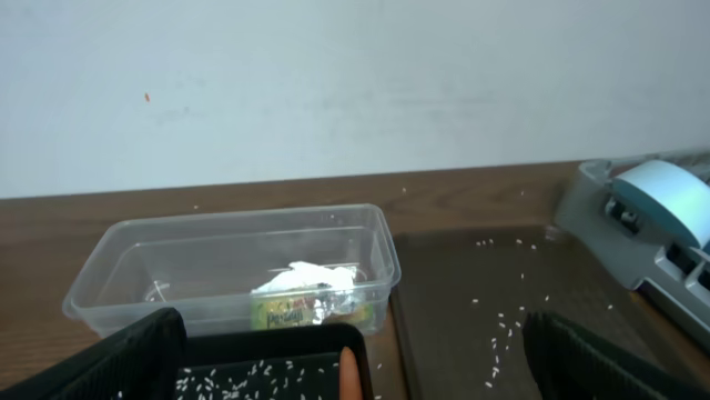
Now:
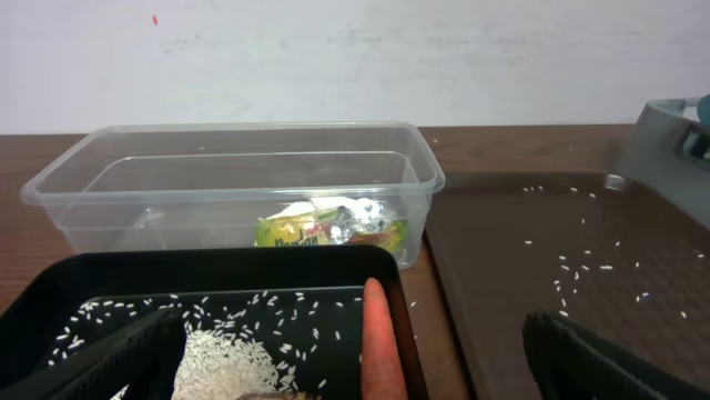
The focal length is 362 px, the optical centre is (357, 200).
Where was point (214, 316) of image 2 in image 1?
[222, 387]
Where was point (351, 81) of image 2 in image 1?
[327, 139]
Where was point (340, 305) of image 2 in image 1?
[321, 371]
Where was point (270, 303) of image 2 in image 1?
[266, 373]
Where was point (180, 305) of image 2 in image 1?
[193, 378]
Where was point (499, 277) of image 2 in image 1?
[449, 337]
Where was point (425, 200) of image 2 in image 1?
[386, 291]
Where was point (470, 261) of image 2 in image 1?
[427, 322]
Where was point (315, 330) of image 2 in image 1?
[303, 396]
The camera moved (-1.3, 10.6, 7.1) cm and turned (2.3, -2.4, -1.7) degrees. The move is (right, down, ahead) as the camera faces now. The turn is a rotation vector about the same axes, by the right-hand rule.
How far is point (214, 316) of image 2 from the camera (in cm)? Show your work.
Match in image 1: (222, 387)
Lens distortion: small
Corrected for the turn = (222, 387) rotated by (-2.3, 2.4, 1.7) degrees = (231, 399)
Disparity in y = 399 - 316 = 83 px
Pixels from centre = 399 - 200 = 199 px
Depth = (focal length * move down - pixels from centre * move ahead) / disparity = (362 * 10.6 - 199 * 7.1) / 83 = (3837.2 - 1412.9) / 83 = 2424.3 / 83 = 29.2 cm
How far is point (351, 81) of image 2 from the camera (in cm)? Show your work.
Match in image 1: (327, 139)
Lens distortion: small
Corrected for the turn = (327, 139) rotated by (-2.3, 2.4, 1.7) degrees = (344, 153)
Disparity in y = 153 - 81 = 72 px
Pixels from centre = 153 - 200 = -47 px
Depth = (focal length * move down - pixels from centre * move ahead) / disparity = (362 * 10.6 - (-47) * 7.1) / 72 = (3837.2 - (-333.7)) / 72 = 4170.9 / 72 = 57.9 cm
